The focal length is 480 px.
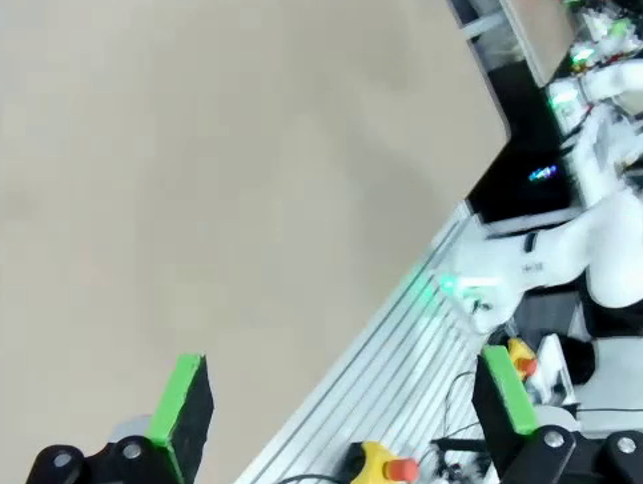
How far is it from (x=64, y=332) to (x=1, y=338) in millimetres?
53

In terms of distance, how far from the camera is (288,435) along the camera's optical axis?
0.635m

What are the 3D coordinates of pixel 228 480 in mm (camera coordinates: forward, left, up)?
(413, 89, -224)

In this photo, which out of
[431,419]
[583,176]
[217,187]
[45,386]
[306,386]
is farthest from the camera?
[583,176]

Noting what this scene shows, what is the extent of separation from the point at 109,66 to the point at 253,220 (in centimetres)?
20.9

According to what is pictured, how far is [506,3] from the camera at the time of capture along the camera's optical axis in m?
1.534

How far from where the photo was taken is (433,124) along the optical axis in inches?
30.18

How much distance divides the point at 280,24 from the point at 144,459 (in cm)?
55.7

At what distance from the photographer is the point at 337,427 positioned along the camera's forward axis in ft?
2.299

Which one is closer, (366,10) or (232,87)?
(232,87)

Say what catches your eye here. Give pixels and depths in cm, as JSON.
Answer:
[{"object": "tan tabletop", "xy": [160, 103], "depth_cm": 42.9}]

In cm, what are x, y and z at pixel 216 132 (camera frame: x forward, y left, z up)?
(47.1, 10.6, 10.9)

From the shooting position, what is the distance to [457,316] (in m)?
0.970

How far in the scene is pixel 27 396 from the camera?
1.009 ft

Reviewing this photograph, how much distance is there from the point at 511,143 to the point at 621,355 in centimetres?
149.2

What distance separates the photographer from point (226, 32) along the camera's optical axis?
496 millimetres

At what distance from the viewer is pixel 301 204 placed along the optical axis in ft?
1.765

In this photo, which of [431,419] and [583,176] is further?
[583,176]
